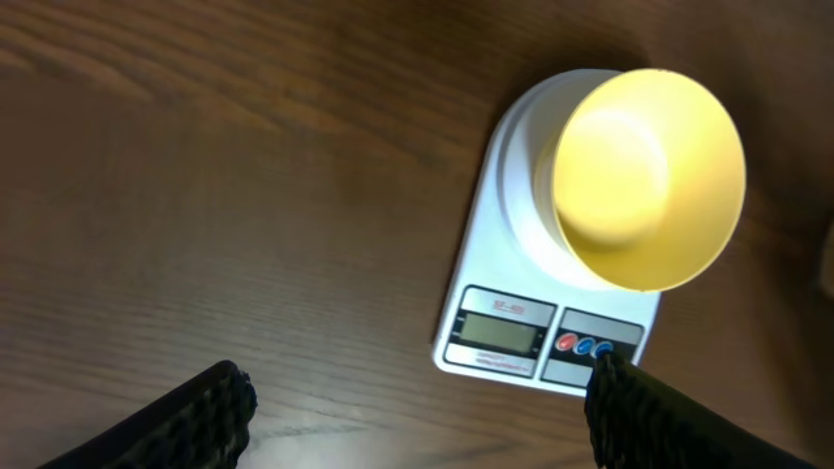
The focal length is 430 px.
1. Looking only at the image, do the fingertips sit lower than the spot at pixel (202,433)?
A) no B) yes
A
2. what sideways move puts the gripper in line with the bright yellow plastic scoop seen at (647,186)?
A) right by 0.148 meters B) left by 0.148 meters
A
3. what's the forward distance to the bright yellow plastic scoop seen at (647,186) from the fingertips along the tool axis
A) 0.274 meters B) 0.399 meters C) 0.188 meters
C
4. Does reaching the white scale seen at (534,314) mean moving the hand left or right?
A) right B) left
A
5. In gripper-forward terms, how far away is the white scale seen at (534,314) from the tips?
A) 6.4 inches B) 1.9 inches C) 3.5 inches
A
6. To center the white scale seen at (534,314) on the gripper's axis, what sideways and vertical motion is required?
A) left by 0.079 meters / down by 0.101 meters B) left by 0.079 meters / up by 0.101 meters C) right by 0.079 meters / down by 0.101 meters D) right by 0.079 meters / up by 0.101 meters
C
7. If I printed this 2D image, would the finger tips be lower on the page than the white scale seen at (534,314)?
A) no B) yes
B
